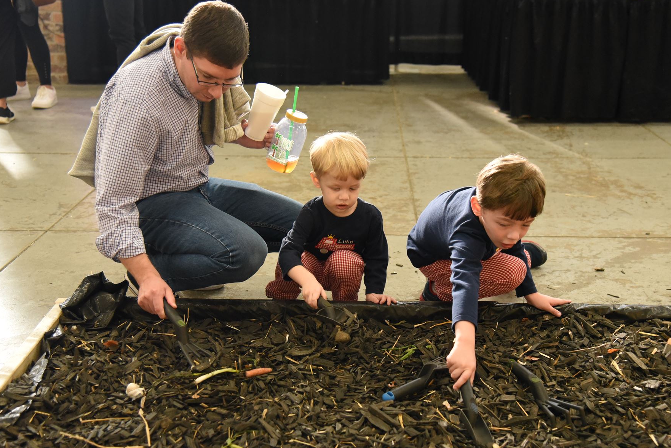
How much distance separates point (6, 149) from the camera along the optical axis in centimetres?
465

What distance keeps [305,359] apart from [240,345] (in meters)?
0.23

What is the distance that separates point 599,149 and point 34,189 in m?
3.90

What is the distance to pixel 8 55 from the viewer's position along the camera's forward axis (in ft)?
16.7

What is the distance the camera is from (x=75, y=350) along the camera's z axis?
6.75 feet

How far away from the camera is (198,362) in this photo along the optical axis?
6.62ft

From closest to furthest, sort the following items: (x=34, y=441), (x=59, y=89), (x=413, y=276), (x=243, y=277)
(x=34, y=441) < (x=243, y=277) < (x=413, y=276) < (x=59, y=89)

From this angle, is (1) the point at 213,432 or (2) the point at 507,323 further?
(2) the point at 507,323

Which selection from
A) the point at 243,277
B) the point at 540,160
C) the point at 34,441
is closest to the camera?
the point at 34,441

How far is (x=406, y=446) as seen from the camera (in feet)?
5.64

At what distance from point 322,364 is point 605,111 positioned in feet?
14.5

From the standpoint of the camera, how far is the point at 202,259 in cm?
238

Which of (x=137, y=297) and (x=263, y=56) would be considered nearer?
(x=137, y=297)

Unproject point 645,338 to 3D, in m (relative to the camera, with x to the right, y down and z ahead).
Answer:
(1.05, 0.39, 2.22)

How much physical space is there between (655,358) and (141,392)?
161cm

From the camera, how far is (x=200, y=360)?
6.67 feet

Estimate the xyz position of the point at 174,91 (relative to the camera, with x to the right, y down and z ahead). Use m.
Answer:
(-0.55, -0.45, 2.22)

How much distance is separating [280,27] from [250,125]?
466 cm

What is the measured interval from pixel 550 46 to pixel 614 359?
12.7ft

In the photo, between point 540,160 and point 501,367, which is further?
point 540,160

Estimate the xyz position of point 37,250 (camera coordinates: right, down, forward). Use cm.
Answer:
(-143, 13, 308)

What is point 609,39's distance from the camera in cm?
533

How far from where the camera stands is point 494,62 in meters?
6.18
